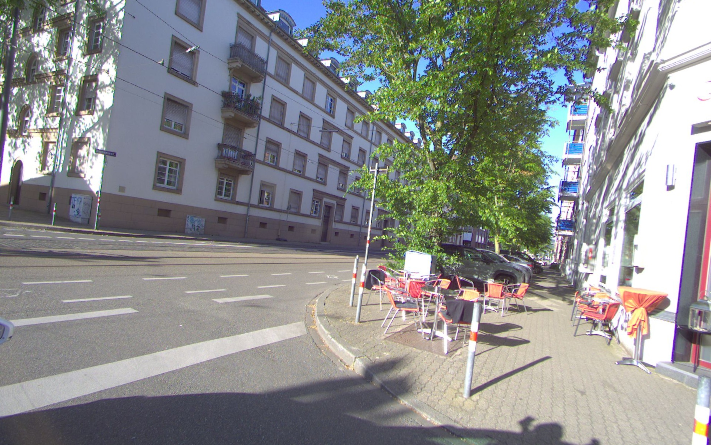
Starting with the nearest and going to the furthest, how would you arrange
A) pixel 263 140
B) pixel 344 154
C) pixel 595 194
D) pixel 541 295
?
pixel 541 295 < pixel 595 194 < pixel 263 140 < pixel 344 154

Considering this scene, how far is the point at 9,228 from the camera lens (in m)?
14.2

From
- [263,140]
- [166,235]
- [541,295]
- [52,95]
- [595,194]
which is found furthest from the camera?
[263,140]

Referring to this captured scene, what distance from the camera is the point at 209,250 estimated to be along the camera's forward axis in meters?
15.5

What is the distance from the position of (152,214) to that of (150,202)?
67cm

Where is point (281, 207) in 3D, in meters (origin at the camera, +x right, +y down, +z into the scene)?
(-6.19, -1.93, 29.91)

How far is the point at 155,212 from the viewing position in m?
20.5

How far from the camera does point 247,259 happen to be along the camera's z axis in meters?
14.3

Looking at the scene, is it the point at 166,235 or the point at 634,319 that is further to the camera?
the point at 166,235

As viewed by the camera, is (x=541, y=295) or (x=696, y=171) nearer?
(x=696, y=171)

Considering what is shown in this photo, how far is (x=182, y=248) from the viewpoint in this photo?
49.8ft

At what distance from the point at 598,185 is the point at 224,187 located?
70.1ft

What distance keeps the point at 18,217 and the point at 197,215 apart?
27.1ft

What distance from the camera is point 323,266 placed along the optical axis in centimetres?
1576

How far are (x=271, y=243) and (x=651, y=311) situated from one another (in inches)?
927

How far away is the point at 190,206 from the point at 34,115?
1052cm

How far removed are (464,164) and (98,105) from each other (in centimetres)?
1867

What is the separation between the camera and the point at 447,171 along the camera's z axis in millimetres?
9219

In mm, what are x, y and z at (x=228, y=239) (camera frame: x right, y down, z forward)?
(-8401, 418, 23830)

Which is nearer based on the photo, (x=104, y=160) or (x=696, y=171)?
(x=696, y=171)

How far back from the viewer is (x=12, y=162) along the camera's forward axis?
22920mm

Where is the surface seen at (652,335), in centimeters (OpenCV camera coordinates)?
(450, 151, 557)

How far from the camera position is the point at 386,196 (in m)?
10.4
